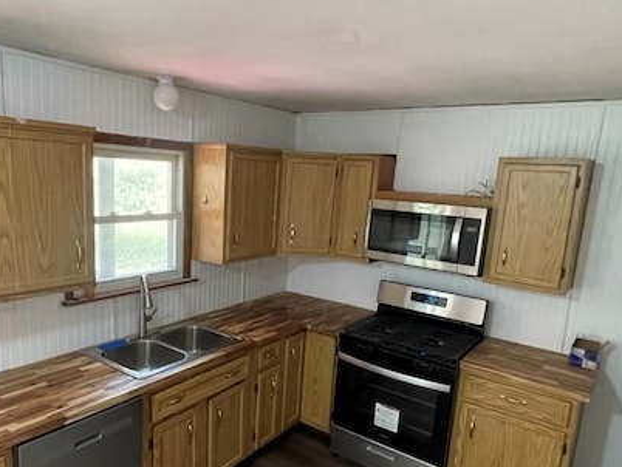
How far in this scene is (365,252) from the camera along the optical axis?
3.44 metres

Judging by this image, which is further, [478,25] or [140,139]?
[140,139]

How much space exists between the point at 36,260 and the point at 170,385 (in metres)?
0.90

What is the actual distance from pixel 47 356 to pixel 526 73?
2.75 m

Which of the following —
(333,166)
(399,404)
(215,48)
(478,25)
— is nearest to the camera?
(478,25)

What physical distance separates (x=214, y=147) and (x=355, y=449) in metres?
2.20

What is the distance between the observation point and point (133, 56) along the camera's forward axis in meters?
2.18

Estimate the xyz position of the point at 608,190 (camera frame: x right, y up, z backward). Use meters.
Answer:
(1.70, 0.23, -2.98)

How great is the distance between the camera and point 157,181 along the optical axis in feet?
9.68

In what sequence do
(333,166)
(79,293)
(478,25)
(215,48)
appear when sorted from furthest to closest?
(333,166)
(79,293)
(215,48)
(478,25)

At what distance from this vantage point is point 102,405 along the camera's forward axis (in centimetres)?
197

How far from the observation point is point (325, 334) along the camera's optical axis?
334cm

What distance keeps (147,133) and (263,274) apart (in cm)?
161

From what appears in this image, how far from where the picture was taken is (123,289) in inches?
106

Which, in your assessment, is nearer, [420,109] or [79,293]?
[79,293]

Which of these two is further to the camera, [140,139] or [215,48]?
[140,139]

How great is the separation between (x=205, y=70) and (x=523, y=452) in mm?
2728

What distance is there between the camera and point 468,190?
3.41 m

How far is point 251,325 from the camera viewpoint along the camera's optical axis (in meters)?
3.22

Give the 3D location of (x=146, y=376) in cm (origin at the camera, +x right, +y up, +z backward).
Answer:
(-83, -72, -224)

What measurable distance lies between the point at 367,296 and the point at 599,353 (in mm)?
1535

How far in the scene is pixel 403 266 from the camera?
3641 mm

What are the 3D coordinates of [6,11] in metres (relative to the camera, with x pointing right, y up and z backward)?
(-1.06, 0.77, -1.57)
